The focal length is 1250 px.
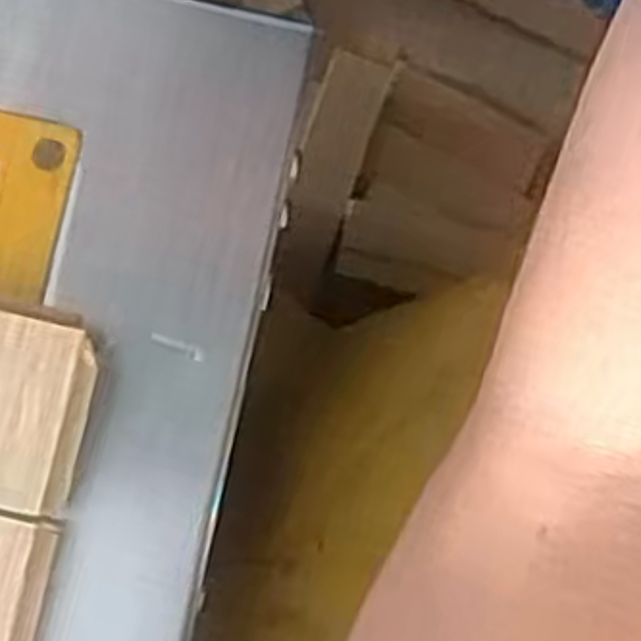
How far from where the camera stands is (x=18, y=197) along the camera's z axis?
12.87 inches

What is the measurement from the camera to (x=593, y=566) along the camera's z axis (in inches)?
8.59

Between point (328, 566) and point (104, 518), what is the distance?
0.266 ft

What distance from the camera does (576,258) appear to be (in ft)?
0.71

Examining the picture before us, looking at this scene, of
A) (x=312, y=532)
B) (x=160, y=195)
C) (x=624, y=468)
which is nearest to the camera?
(x=624, y=468)

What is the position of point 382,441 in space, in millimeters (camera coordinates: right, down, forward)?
(18, 36, 387)

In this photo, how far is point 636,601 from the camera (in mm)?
213

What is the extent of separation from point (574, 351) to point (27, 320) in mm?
138

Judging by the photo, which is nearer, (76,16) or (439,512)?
(439,512)

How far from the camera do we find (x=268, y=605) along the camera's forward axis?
0.38 m

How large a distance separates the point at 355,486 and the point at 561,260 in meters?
0.18

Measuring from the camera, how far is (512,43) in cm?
62.0

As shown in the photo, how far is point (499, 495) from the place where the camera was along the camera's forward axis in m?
0.23

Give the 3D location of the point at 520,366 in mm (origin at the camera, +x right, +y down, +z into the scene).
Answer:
(35, 8, 231)

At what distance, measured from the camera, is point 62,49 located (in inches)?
12.94

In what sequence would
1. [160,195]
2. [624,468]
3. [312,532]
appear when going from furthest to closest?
1. [312,532]
2. [160,195]
3. [624,468]

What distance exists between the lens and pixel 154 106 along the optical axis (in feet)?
1.08

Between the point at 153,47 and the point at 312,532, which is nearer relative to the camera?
the point at 153,47

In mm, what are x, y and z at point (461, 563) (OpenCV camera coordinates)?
(25, 43, 237)

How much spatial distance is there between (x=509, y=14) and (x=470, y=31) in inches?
0.99

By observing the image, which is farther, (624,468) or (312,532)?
(312,532)

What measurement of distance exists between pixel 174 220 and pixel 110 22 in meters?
0.06
